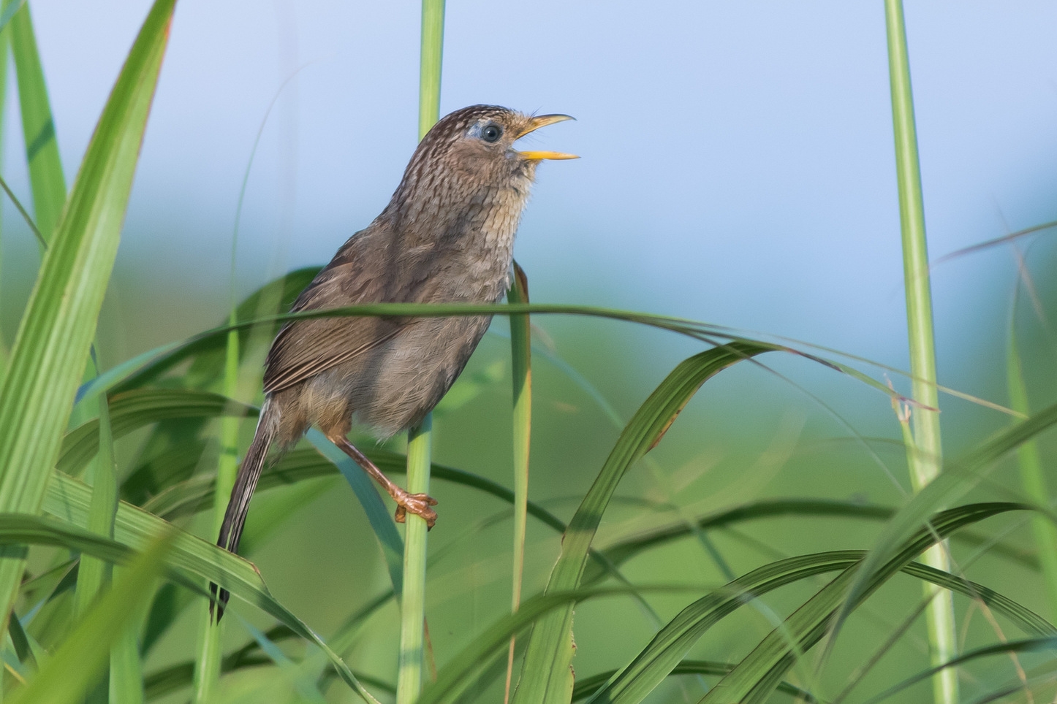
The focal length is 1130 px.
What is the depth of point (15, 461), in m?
0.25
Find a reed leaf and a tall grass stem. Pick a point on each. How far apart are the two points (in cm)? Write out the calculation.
Reed leaf: at (1040, 499), depth: about 32.5 cm
Tall grass stem: at (518, 448), depth: about 34.3 cm
Gap across the image: about 15.1 cm
Depth gap = 34.3 - 32.5 = 1.8 cm
Straight-line distance = sqrt(gap across the image^2 + depth gap^2) = sqrt(15.1^2 + 1.8^2) = 15.2 cm
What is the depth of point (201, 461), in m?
0.38
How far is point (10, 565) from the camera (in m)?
0.25
